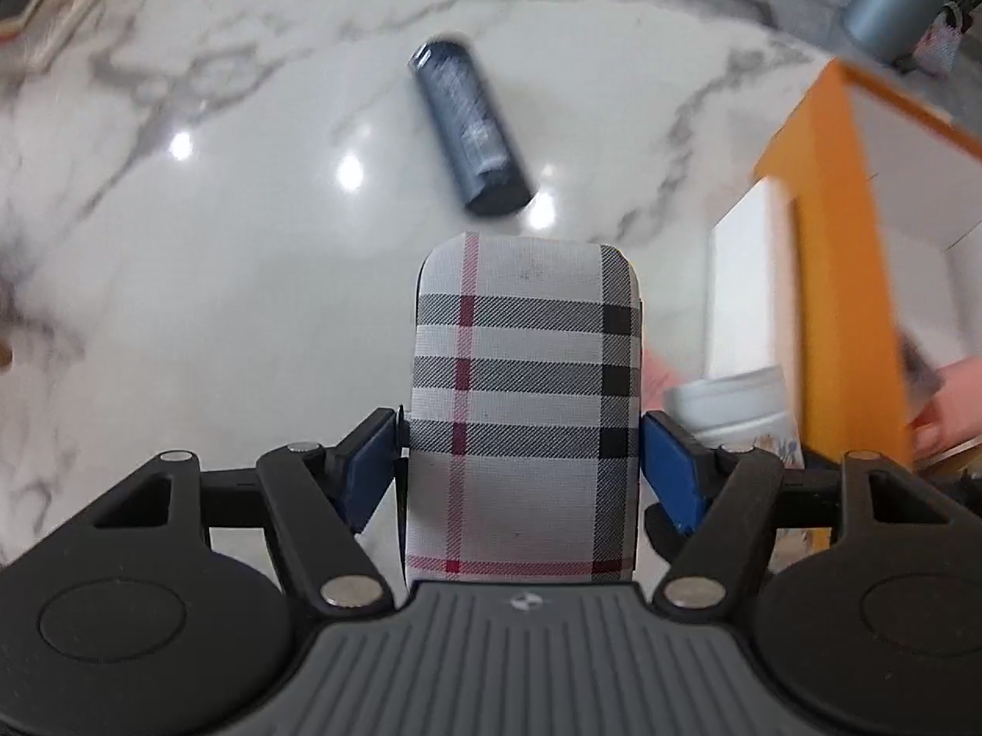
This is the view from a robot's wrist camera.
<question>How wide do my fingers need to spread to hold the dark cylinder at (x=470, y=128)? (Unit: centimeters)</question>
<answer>3.8 centimeters</answer>
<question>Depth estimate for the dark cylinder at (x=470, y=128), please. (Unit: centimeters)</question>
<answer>32.0 centimeters</answer>
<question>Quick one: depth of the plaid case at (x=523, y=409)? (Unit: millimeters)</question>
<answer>131 millimeters</answer>
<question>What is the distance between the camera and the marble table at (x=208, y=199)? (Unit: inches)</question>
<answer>11.7 inches</answer>
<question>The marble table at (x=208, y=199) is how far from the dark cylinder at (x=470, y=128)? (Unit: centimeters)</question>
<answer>15.7 centimeters</answer>
